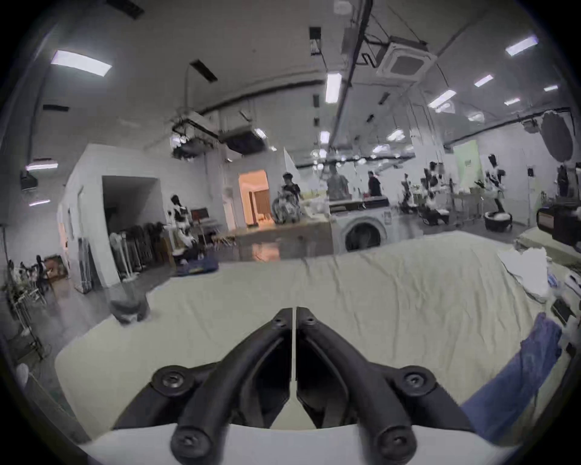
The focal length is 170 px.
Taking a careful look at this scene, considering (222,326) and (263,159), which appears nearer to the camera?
(222,326)

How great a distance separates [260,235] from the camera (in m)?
1.41

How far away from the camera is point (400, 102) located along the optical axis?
4.37 meters

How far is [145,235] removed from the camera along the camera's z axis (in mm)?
3591

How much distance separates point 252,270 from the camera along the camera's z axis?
90.5cm

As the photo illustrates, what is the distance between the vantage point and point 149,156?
3.50 m

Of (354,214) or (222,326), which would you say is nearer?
(222,326)

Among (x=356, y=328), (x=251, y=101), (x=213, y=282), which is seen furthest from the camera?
(x=251, y=101)

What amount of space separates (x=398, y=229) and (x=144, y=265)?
665.1 centimetres

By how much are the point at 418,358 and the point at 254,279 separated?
0.70 meters

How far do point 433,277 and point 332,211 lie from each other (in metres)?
1.07

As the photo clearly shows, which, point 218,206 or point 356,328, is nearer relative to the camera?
point 356,328

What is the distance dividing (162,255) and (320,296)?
479.4 cm

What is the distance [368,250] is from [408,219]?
5.11m

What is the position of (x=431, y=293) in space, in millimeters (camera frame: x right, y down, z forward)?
(446, 191, 408)

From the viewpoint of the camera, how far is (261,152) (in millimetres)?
6219

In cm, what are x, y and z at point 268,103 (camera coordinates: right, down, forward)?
(-89.5, -523.0, 566.0)

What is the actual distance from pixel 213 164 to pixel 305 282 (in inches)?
253.85

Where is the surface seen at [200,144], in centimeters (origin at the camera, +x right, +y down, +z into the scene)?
(-298.6, -293.7, 474.7)

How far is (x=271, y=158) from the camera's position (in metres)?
6.22

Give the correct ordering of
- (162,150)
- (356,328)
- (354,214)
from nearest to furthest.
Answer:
(356,328), (354,214), (162,150)

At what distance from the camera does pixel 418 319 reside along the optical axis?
33.2 cm

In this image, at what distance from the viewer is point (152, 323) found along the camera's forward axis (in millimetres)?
420
